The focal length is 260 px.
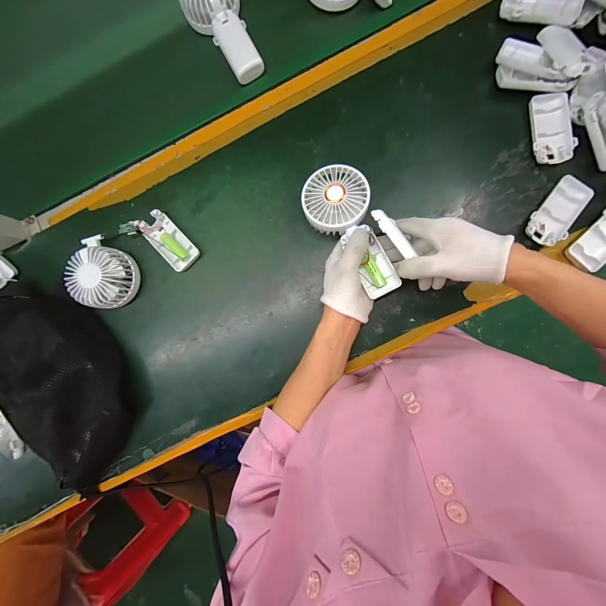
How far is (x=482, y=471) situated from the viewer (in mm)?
190

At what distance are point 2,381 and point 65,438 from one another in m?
0.10

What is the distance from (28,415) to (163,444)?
0.17m

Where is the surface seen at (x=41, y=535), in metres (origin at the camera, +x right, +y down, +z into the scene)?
(-0.535, 0.474, 0.522)

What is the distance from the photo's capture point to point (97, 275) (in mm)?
353

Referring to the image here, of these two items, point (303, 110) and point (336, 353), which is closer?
point (336, 353)

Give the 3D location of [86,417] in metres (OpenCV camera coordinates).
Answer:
(-0.292, 0.155, 0.345)

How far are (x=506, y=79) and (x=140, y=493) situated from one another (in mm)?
1356

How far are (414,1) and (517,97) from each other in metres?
0.21

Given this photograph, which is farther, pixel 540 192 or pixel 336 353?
pixel 540 192

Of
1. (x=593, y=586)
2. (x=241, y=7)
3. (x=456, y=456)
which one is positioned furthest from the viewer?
(x=241, y=7)

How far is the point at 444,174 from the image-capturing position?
0.37 metres

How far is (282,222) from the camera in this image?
0.38 metres

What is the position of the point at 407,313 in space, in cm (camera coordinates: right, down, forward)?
(15.0, 1.5, 36.7)

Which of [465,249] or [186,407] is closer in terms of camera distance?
[465,249]

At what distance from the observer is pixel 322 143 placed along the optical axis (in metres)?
0.38

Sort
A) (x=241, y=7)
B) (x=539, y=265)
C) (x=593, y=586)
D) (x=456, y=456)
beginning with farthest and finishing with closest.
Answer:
(x=241, y=7) → (x=539, y=265) → (x=456, y=456) → (x=593, y=586)

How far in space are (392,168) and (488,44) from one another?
0.707 ft

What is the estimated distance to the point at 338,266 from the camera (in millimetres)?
305

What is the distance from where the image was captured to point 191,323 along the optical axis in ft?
1.26

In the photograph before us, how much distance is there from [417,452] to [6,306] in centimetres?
53.3

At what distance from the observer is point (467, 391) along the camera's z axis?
0.24m

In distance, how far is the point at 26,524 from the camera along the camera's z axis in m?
0.39
